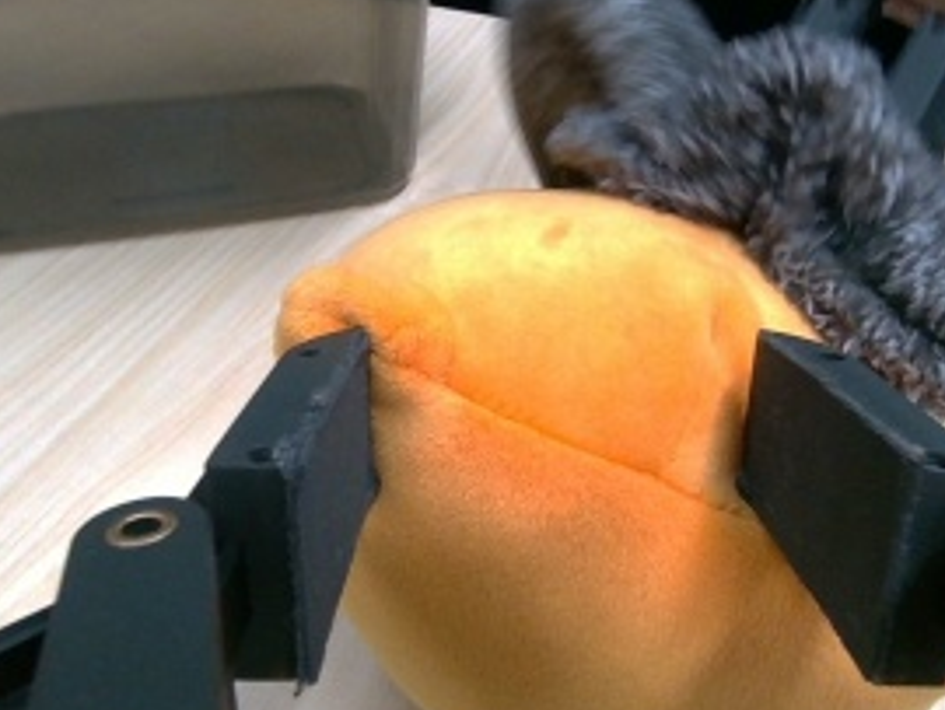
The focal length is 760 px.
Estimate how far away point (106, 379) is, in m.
0.24
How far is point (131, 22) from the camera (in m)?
0.24
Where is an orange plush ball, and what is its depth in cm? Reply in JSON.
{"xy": [540, 299], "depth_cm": 9.7}
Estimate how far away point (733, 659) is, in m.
0.09
